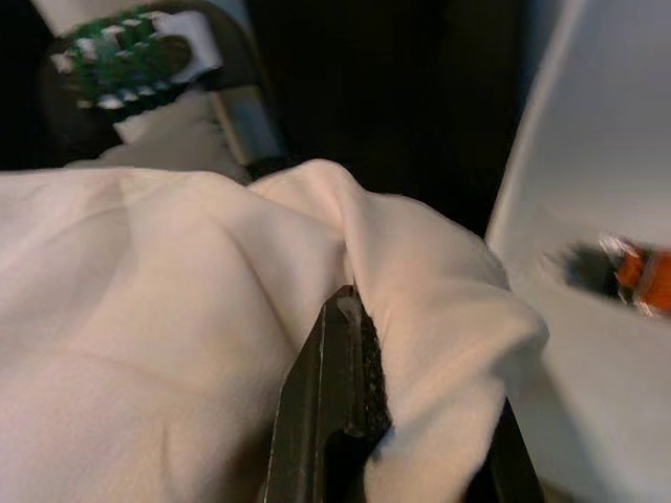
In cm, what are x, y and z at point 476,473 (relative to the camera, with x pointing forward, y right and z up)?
(5.7, 1.9, -3.1)

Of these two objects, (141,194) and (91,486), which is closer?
(91,486)

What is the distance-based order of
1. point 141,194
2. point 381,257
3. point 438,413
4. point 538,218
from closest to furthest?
point 438,413 < point 381,257 < point 141,194 < point 538,218

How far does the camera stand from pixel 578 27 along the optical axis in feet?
1.53

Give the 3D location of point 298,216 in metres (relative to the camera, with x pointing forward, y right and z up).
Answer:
(0.123, -0.011, 0.009)

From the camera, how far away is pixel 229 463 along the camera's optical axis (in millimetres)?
69

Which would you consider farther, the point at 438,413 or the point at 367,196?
the point at 367,196

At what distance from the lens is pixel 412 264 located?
0.315 ft

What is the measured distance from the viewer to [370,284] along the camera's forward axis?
9.0cm

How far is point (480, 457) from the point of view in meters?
0.06

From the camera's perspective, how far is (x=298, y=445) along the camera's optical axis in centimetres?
6.1

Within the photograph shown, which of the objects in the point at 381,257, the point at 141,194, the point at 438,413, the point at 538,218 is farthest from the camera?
the point at 538,218

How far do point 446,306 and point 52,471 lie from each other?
0.07 metres

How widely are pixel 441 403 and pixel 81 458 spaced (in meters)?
0.06

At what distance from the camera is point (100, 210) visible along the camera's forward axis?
0.438 ft

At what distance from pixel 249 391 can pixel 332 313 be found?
2.1 cm

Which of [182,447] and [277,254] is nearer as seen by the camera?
[182,447]

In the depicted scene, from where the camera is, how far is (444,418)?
0.06 metres

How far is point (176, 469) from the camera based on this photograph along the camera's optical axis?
6.6 centimetres

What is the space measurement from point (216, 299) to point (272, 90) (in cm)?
87.6

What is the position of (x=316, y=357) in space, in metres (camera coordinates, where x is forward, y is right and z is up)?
(0.072, -0.003, -0.019)

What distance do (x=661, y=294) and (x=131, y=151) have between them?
32.24 inches

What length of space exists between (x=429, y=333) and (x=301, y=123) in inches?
35.09
